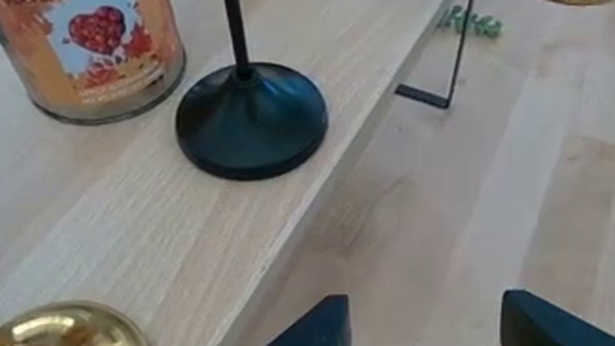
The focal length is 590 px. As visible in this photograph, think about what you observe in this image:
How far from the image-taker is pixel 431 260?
0.398 metres

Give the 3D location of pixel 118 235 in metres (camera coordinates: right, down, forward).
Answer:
(-0.075, 0.025, 0.245)

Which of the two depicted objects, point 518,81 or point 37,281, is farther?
point 518,81

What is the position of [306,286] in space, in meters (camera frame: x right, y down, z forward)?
(0.000, 0.076, 0.391)

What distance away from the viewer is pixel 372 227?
41.7cm

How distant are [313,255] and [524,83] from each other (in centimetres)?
24.9

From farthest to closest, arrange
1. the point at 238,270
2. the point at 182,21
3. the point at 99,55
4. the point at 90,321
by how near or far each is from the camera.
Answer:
the point at 182,21 → the point at 99,55 → the point at 238,270 → the point at 90,321

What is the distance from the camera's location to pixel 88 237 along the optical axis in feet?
0.804

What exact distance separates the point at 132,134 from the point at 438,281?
0.217 m

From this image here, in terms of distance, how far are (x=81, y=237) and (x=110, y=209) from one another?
0.016m

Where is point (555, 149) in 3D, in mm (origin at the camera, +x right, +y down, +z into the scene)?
(197, -19, 456)

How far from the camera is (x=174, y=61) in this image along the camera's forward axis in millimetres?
292

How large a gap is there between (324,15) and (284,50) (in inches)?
1.40

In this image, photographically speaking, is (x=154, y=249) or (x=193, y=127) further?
(x=193, y=127)

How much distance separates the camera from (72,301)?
227mm

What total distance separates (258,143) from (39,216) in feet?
0.308

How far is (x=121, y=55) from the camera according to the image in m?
0.262

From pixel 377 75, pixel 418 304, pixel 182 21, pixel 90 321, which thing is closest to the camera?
pixel 90 321

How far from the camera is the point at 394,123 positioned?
0.481 meters

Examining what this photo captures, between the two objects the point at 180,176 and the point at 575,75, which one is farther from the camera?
the point at 575,75

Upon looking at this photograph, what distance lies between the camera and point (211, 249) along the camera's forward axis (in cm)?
23.8

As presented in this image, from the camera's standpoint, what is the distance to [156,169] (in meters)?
0.266

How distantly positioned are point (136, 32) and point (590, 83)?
40.0cm
